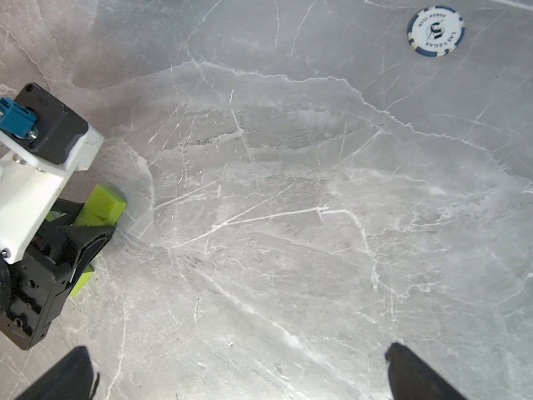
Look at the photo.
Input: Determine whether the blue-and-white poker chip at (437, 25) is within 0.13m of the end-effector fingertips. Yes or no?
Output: No.
